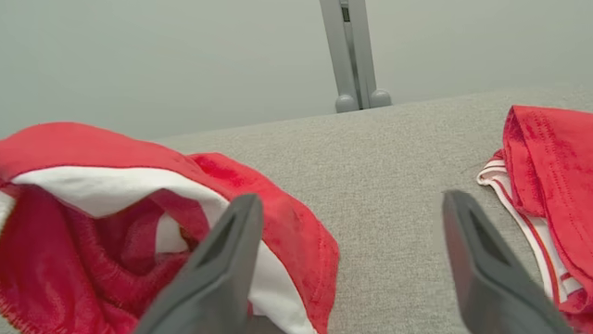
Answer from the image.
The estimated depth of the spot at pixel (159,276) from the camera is 24.2 centimeters.
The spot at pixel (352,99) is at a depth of 89.7 centimeters.
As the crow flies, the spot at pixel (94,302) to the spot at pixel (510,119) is 30.4 centimeters.
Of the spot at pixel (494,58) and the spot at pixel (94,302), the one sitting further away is the spot at pixel (494,58).
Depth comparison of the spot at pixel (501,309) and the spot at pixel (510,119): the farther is the spot at pixel (510,119).
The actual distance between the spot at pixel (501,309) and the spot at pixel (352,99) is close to 84.1 centimeters.
